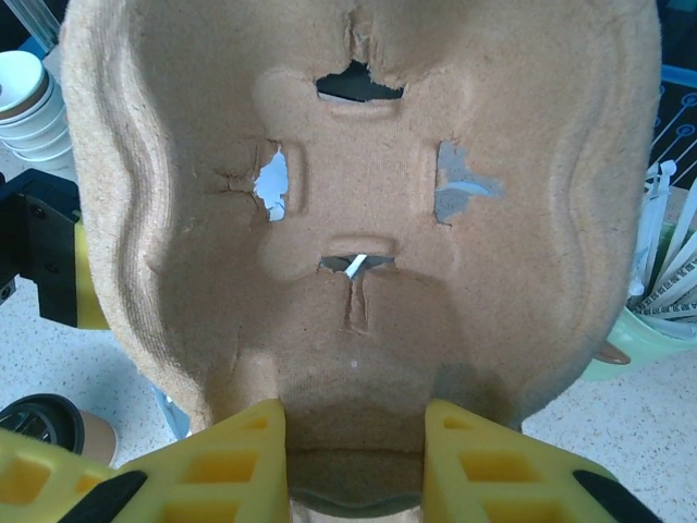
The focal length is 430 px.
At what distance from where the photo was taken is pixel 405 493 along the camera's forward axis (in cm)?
8.6

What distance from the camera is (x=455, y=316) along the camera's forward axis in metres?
0.099

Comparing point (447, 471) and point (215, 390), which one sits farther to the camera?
point (215, 390)

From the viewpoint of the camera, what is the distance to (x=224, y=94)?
9.1cm

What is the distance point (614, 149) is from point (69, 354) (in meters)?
0.574

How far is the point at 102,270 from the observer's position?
0.083m

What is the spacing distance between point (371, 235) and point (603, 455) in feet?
1.474

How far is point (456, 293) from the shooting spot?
102mm

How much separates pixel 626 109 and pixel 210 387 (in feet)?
0.318

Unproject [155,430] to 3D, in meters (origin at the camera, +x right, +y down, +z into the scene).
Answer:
(-0.209, 0.177, 0.453)

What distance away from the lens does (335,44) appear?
9.0cm

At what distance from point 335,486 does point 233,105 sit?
84 millimetres

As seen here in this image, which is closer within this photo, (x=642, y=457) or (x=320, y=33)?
(x=320, y=33)

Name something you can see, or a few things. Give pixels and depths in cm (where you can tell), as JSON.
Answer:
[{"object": "brown pulp cup carrier", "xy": [359, 163]}, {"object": "takeout coffee", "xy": [47, 428], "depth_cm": 35.6}]

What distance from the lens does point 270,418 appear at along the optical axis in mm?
80

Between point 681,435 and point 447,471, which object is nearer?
point 447,471

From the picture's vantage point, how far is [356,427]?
86 millimetres

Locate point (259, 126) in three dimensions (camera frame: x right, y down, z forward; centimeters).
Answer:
(-2.1, -3.3, 10.1)
